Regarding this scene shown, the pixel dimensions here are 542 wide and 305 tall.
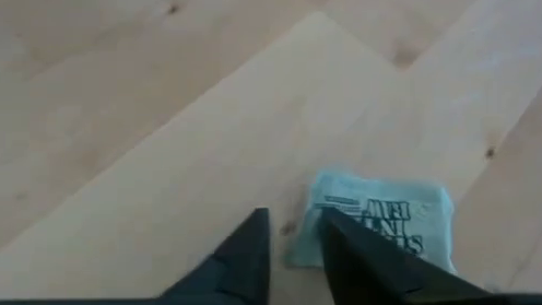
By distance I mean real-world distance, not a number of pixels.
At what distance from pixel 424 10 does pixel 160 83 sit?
122mm

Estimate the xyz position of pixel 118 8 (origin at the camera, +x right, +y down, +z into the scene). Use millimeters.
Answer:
(-62, -59, 142)

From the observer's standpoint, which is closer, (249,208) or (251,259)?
(251,259)

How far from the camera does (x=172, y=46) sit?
5.37 inches

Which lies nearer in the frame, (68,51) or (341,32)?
(68,51)

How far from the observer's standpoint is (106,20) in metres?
0.138

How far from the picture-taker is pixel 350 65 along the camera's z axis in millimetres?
144

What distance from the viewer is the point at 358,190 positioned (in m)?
0.118

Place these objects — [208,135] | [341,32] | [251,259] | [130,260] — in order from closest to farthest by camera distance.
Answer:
1. [251,259]
2. [130,260]
3. [208,135]
4. [341,32]

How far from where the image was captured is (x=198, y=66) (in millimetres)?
134

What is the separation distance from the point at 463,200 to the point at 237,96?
0.088m

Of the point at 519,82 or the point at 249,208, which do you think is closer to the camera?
the point at 249,208

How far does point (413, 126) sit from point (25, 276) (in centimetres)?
13.6

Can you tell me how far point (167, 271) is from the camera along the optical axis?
10.2 centimetres

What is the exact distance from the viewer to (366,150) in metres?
0.128

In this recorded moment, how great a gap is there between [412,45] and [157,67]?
0.346 feet

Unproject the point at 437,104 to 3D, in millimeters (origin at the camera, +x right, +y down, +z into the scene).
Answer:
(65, -19, 141)

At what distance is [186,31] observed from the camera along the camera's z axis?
0.141 meters

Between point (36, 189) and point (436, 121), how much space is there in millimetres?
141

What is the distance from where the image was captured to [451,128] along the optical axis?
5.38 inches

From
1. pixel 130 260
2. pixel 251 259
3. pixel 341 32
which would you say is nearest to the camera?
pixel 251 259

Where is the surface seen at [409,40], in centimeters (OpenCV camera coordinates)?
(5.9, -4.8, 15.3)

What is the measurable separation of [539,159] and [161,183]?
0.139 metres
